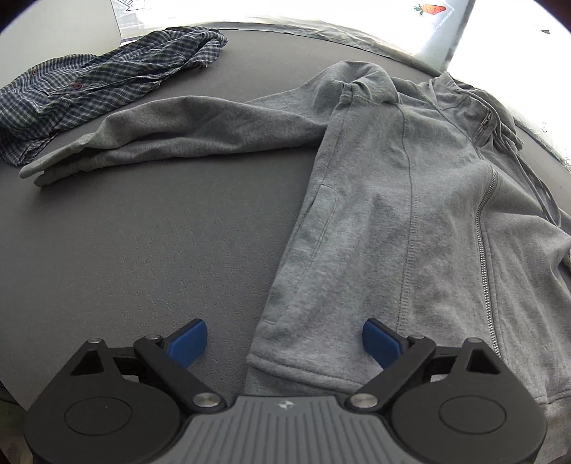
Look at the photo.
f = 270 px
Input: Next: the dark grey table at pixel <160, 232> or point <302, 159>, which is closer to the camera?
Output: dark grey table at pixel <160, 232>
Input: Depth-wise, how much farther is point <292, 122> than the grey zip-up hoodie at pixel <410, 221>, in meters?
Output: 0.055
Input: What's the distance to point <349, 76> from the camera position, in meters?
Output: 0.252
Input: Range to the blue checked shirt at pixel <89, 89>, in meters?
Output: 0.245
